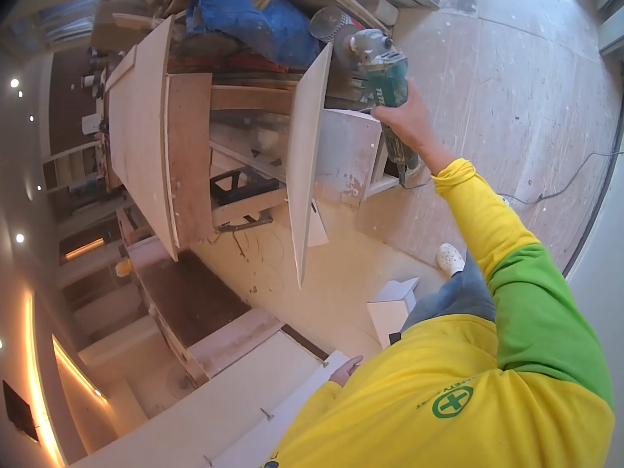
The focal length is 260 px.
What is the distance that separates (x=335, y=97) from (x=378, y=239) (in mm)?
833

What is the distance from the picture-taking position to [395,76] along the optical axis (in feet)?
1.093

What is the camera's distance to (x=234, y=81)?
180.5 centimetres

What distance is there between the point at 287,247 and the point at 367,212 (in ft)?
2.416

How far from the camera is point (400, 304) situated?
1115mm

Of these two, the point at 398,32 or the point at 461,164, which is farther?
the point at 398,32

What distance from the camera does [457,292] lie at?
0.516 metres

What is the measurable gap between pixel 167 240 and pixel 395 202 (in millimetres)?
1240

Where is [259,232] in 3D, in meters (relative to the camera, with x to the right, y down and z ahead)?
(-0.432, -0.013, 2.128)

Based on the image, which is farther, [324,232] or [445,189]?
[324,232]

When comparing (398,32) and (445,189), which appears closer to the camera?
(445,189)

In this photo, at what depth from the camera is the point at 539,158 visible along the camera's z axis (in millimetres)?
726

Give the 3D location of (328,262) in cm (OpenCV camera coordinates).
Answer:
(10.8, 18.9, 172.5)

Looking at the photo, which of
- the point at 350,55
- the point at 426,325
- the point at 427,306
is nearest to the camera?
the point at 350,55

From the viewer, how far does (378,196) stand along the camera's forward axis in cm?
130.8

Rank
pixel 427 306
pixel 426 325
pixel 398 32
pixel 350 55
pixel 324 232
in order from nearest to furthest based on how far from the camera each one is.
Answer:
pixel 350 55 → pixel 426 325 → pixel 427 306 → pixel 398 32 → pixel 324 232

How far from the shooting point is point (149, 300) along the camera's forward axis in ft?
9.106

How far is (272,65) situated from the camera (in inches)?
49.45

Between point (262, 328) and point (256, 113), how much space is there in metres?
1.876

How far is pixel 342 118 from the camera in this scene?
0.662 metres

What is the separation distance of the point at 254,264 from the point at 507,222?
2.260 meters

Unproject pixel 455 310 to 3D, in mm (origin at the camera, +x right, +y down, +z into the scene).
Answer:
(298, 159, 473)

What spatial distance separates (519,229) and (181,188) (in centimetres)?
123.8
